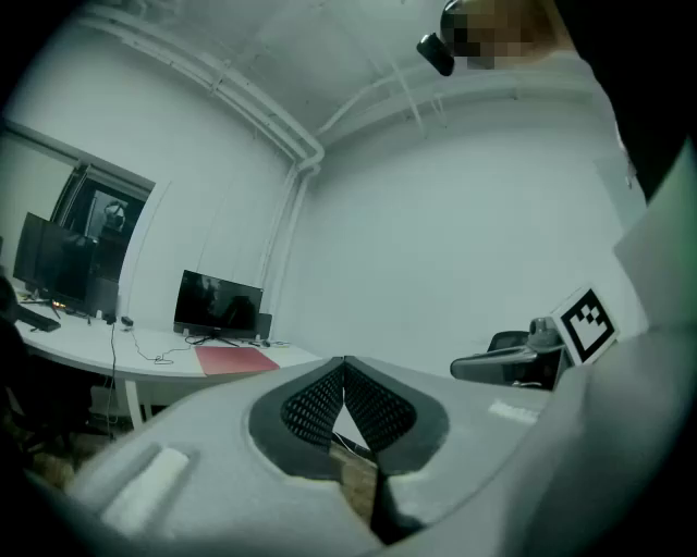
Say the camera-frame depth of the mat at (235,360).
801 mm
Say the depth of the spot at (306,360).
1127 mm
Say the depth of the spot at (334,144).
2127 mm
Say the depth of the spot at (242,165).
1299 mm
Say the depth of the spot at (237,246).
1339 mm
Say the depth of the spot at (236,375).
672 mm
